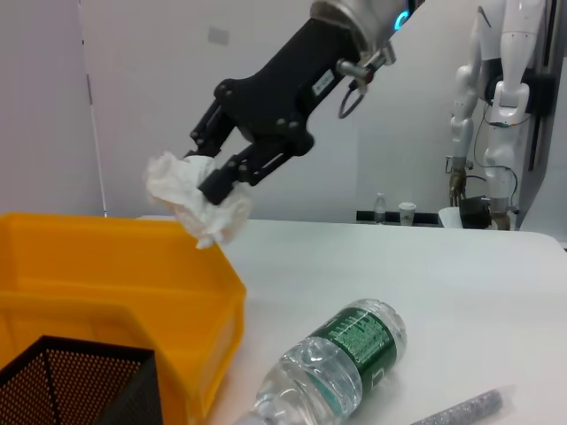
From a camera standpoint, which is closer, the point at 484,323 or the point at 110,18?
the point at 484,323

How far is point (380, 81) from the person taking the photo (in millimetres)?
2450

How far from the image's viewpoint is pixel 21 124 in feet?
2.040

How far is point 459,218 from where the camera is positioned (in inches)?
81.15

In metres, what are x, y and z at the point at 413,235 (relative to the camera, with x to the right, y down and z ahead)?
(0.183, 0.028, 0.729)

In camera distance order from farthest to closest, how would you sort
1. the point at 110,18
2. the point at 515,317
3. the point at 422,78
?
the point at 422,78
the point at 110,18
the point at 515,317

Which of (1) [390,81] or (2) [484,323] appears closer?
(2) [484,323]

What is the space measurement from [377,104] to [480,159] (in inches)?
22.21

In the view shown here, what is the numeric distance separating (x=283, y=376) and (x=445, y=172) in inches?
92.59

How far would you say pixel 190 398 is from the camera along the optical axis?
33.0cm

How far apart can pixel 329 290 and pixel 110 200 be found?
430mm

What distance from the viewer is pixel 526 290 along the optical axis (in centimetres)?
57.8

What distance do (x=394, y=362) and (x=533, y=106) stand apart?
1629mm

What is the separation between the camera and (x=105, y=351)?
0.971ft

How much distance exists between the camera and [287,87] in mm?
372

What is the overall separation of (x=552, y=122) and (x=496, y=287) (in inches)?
55.38

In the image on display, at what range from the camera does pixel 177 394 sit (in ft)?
1.069

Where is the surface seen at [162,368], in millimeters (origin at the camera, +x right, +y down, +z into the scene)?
(-68, 91, 319)

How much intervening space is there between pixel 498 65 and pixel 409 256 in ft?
4.540

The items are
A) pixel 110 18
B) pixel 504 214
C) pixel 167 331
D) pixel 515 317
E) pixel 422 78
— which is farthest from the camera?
pixel 422 78

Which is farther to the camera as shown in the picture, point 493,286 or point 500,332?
point 493,286

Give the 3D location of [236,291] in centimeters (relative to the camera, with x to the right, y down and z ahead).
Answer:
(-3.4, 6.4, 44.9)

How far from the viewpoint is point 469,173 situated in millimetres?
2267
